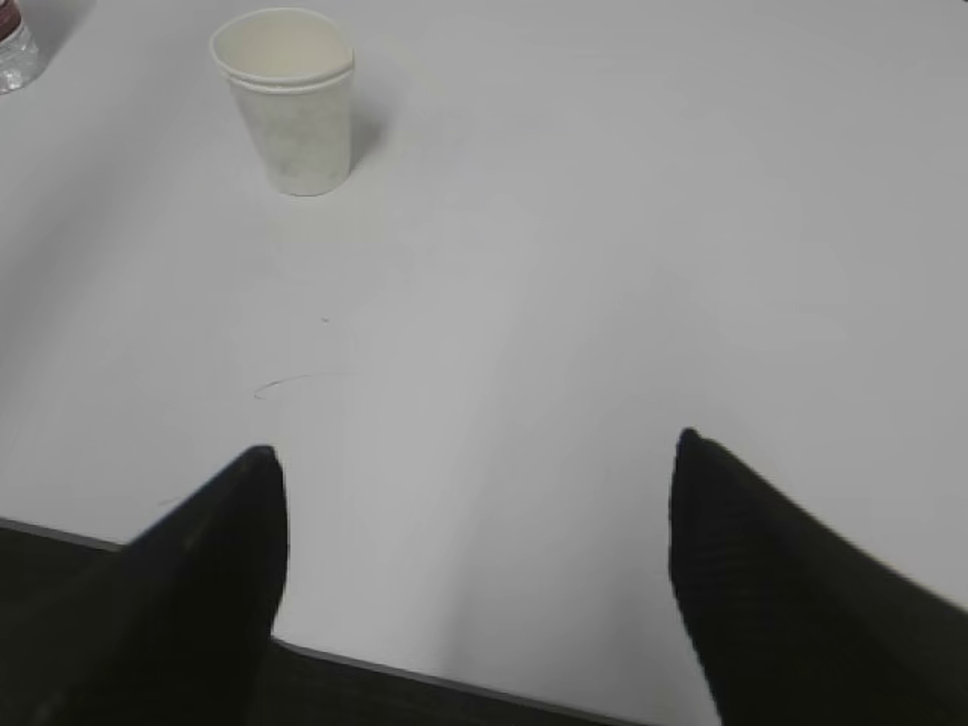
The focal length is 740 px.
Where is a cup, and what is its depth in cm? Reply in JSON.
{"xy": [283, 59], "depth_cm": 45.2}
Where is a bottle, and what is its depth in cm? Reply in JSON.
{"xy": [21, 64], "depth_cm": 52.2}
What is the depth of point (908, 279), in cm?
44.3
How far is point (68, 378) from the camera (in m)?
0.39
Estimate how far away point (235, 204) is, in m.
0.46
